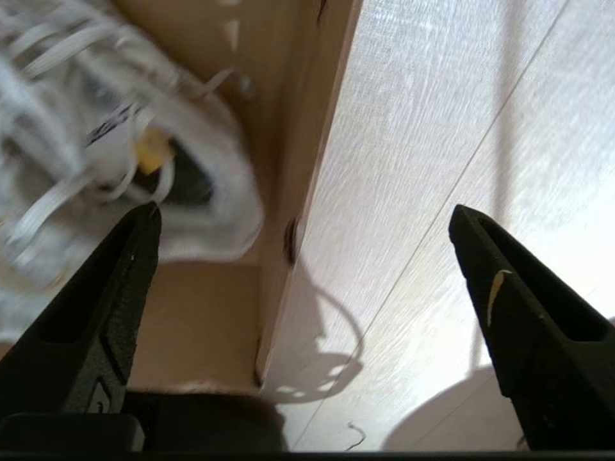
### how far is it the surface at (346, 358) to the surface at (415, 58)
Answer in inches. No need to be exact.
It comes to 14 inches.

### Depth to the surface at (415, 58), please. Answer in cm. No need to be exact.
The surface at (415, 58) sits about 26 centimeters away.

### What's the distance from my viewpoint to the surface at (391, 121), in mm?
Roughly 290 millimeters from the viewpoint.

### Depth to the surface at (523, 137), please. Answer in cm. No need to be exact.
Approximately 31 centimeters.

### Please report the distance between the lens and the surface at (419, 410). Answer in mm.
It's 599 millimeters away.

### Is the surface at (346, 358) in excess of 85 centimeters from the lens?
No.

